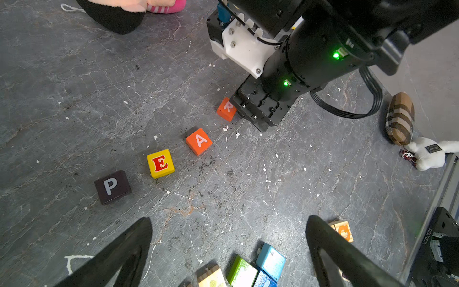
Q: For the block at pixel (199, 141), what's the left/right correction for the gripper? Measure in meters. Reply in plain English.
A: 0.045m to the left to line up with the block at pixel (199, 141).
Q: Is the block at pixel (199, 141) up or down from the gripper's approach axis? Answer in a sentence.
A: For pointing at the block at pixel (199, 141), the required vertical shift in the gripper's own frame is down.
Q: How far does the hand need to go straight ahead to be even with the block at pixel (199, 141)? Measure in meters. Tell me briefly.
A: Looks like 0.151m.
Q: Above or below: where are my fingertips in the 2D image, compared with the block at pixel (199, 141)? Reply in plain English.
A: In the 2D image, the fingertips are below the block at pixel (199, 141).
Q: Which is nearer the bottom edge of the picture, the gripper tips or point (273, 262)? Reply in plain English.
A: Point (273, 262) is nearer the bottom of the picture than the gripper tips.
